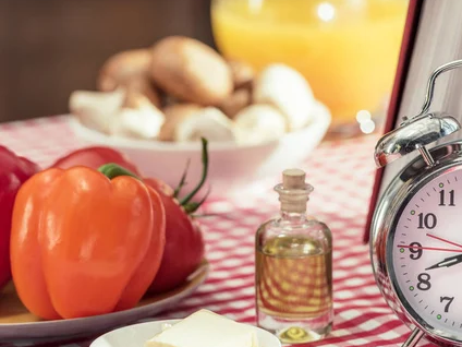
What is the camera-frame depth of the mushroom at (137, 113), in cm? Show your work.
Opposite edges: (112, 119), (165, 119)
Physical span across the view ≈ 3.7 cm
Apparent span = 165 - 112 = 53 px
Focal length ≈ 1880 px
Depth = focal length * physical span / apparent span = 1880 * 3.7 / 53 = 131.2 cm
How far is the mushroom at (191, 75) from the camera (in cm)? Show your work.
Opposite edges: (149, 71), (231, 71)
Physical span across the view ≈ 5.9 cm
Apparent span = 231 - 149 = 82 px
Depth = focal length * physical span / apparent span = 1880 * 5.9 / 82 = 135.3 cm
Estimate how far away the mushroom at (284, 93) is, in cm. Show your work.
Opposite edges: (258, 74), (310, 117)
Physical span across the view ≈ 4.9 cm
Apparent span = sqrt((310 - 258)^2 + (117 - 74)^2) = 67 px
Depth = focal length * physical span / apparent span = 1880 * 4.9 / 67 = 137.5 cm
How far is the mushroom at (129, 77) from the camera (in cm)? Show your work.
Opposite edges: (97, 87), (156, 87)
Physical span across the view ≈ 4.4 cm
Apparent span = 156 - 97 = 59 px
Depth = focal length * physical span / apparent span = 1880 * 4.4 / 59 = 140.2 cm
